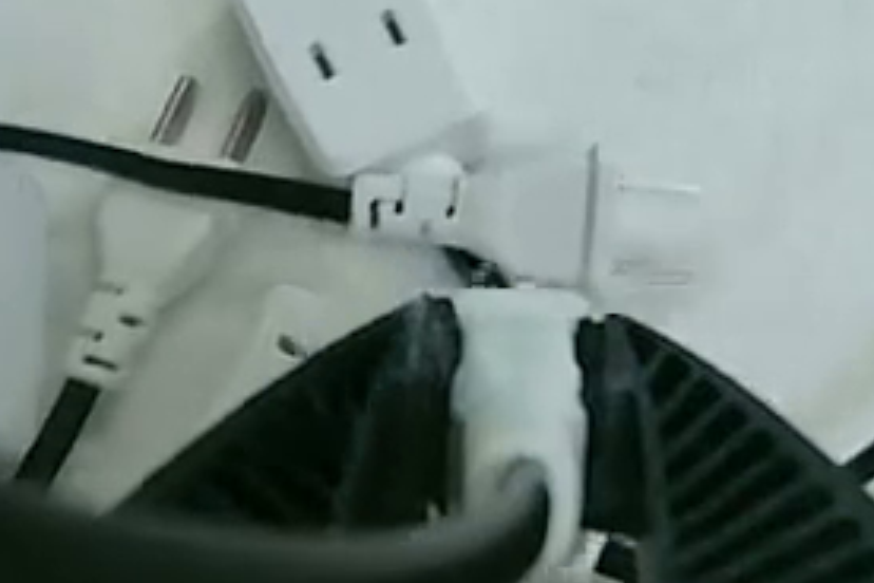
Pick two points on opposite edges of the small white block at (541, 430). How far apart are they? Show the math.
Actual size ~ 1.1 cm
Edges: (460, 430), (587, 430)
Apparent size = 587 - 460 = 127 px
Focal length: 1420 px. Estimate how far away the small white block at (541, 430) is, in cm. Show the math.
Distance = focal length * actual size / apparent size = 1420 * 1.1 / 127 = 12.3 cm
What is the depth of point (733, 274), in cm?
22.0
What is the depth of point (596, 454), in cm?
12.3
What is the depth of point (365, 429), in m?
0.115
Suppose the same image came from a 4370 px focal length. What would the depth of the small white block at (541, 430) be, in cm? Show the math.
Distance = focal length * actual size / apparent size = 4370 * 1.1 / 127 = 37.9 cm
